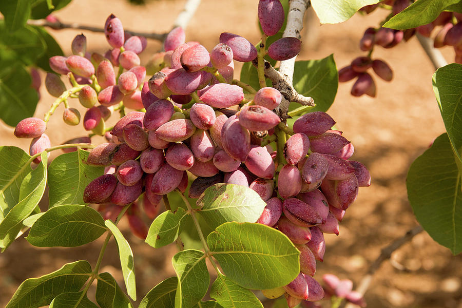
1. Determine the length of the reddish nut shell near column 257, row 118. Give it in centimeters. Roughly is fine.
2 cm
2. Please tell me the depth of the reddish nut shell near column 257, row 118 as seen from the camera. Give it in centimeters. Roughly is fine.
30 cm
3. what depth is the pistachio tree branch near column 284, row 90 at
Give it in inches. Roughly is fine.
13 in
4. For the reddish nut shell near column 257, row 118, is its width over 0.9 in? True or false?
false
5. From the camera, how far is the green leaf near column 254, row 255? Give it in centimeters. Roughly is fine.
31 cm
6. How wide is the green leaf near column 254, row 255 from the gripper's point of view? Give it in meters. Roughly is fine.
0.03 m
